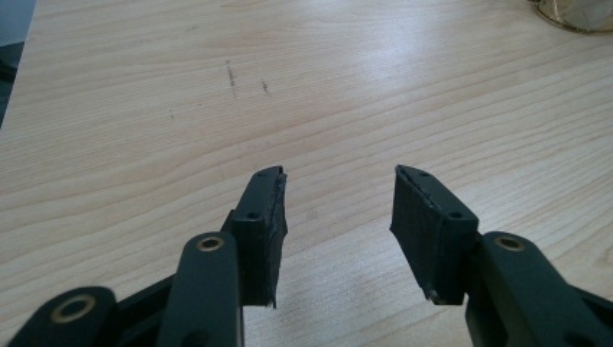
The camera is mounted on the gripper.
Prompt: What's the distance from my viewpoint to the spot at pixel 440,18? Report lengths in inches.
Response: approximately 10.0 inches

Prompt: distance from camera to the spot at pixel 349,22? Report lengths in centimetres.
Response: approximately 25.5 centimetres

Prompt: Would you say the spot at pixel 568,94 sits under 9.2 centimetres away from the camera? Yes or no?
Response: no

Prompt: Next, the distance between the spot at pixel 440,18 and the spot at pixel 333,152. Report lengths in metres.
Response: approximately 0.167 metres

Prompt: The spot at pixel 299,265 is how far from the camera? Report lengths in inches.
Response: approximately 5.7 inches

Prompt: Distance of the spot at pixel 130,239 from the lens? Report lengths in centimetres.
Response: approximately 15.4 centimetres

